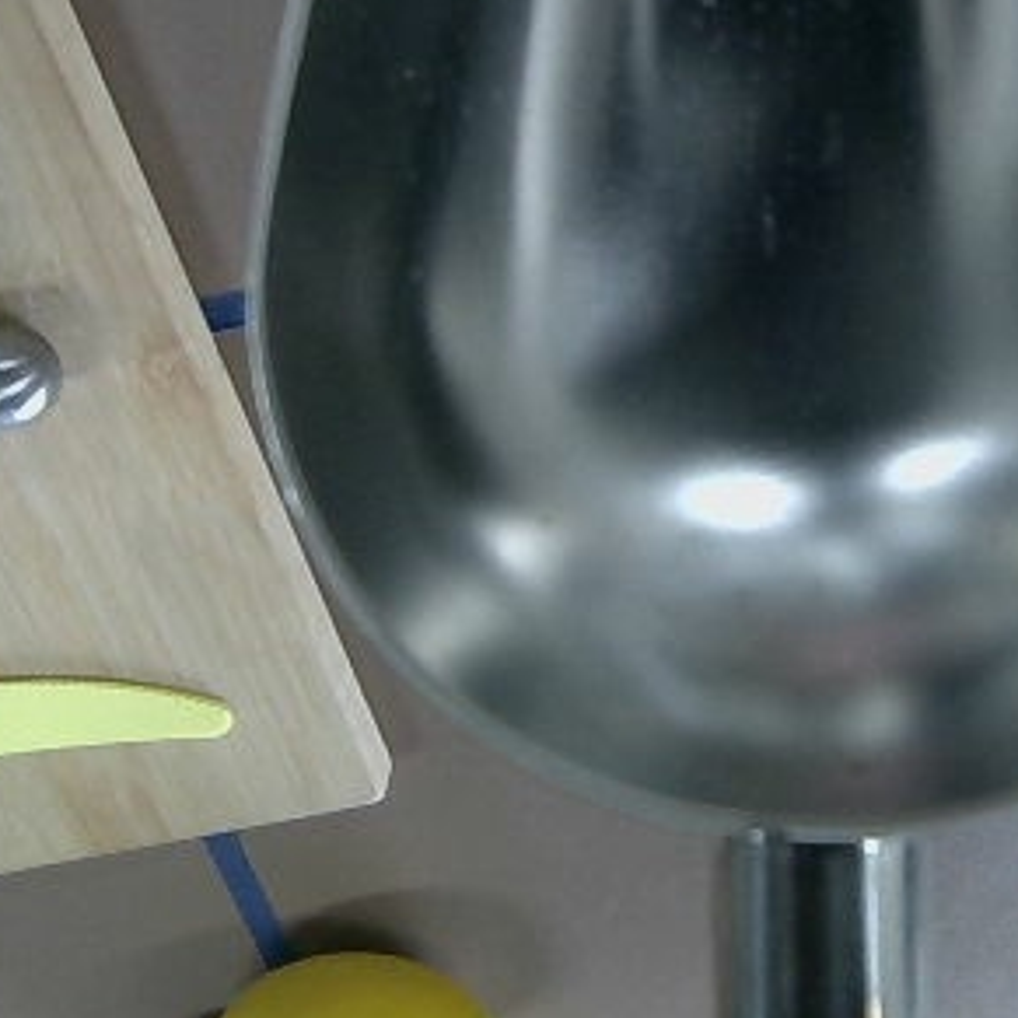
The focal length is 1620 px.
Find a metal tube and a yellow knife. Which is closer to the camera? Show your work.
Metal tube: pixel (820, 1012), depth ≈ 12.3 cm
Yellow knife: pixel (1, 715), depth ≈ 43.4 cm
Compare the depths: 12.3 < 43.4
Closer: metal tube
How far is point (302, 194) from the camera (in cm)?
15.8
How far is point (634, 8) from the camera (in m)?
0.162
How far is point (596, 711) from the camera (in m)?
0.146
